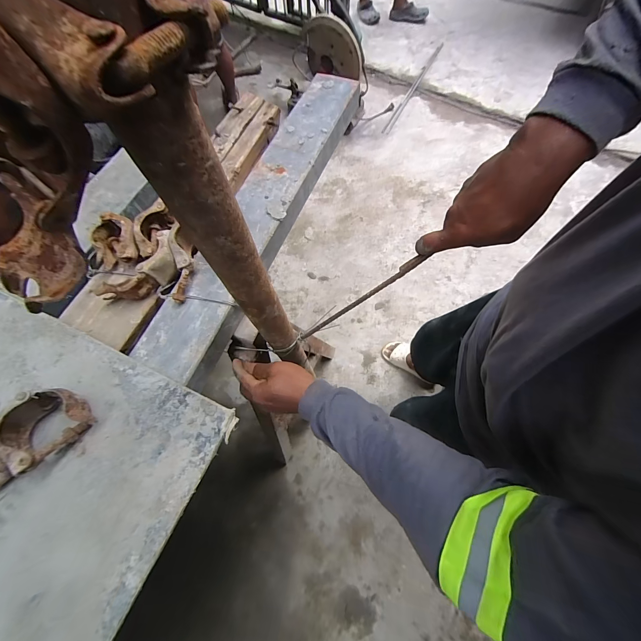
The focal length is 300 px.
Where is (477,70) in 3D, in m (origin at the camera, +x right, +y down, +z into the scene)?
(1.103, -1.757, 2.091)

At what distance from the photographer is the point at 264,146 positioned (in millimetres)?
616

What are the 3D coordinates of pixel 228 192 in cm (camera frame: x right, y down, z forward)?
(-6.7, -9.3, 21.6)

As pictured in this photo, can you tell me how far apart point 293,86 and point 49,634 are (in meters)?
2.356

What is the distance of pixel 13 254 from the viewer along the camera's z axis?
184 mm

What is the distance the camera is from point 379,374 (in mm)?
1277

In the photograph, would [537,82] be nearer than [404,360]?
No

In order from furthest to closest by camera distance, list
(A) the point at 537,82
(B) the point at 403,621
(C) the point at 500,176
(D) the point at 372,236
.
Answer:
(A) the point at 537,82
(D) the point at 372,236
(B) the point at 403,621
(C) the point at 500,176

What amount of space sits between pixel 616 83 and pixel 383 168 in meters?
1.663

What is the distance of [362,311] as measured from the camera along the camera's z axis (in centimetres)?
140.2

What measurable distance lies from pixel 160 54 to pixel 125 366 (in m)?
0.383

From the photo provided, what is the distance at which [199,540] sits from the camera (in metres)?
1.076

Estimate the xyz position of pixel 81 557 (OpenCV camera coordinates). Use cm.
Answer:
(-26.0, 25.7, 32.2)

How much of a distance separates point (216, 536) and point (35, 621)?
93.0cm

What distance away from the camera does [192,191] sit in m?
0.192

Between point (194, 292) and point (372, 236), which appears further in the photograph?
point (372, 236)

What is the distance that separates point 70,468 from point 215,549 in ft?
3.208

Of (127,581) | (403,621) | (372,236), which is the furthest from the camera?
(372,236)

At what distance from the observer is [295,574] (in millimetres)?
1054

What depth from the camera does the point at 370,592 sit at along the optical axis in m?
1.011

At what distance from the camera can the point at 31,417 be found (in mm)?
366

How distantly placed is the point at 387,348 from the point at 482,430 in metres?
0.873

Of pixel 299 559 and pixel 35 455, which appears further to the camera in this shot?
pixel 299 559
